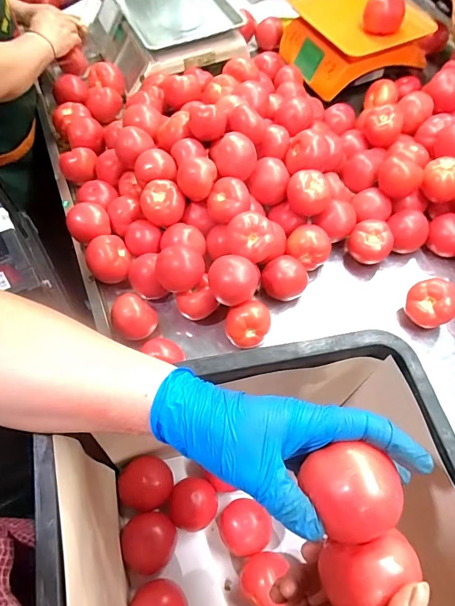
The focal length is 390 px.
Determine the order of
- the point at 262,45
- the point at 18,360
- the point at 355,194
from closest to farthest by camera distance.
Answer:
the point at 18,360, the point at 355,194, the point at 262,45

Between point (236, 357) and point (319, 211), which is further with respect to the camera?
point (319, 211)

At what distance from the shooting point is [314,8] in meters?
1.003

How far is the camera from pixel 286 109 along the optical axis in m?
0.799

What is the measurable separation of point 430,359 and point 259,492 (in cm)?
50.0

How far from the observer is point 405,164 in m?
0.687

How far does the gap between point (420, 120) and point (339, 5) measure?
0.417 m

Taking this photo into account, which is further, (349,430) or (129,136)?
(129,136)

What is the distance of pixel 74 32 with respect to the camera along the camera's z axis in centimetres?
90.1

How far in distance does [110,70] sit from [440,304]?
2.819 feet

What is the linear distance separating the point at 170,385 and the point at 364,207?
58.9cm

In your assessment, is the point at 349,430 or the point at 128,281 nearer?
the point at 349,430

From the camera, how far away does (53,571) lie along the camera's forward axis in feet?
0.806

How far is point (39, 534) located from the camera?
0.254 m

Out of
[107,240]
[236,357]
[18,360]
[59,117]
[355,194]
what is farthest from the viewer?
[59,117]

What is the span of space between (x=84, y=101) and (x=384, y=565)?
0.975 metres

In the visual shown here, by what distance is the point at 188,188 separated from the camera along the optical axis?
0.672 meters

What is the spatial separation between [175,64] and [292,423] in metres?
0.910

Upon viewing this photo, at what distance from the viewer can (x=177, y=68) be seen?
3.025ft

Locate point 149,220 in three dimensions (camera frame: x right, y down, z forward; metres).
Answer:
(-0.134, -0.135, 0.691)

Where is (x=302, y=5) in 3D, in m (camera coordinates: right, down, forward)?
(0.177, -0.689, 0.993)

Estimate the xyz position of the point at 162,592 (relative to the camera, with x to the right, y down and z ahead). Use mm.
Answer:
(-72, 321, 399)

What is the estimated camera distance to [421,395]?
0.330m
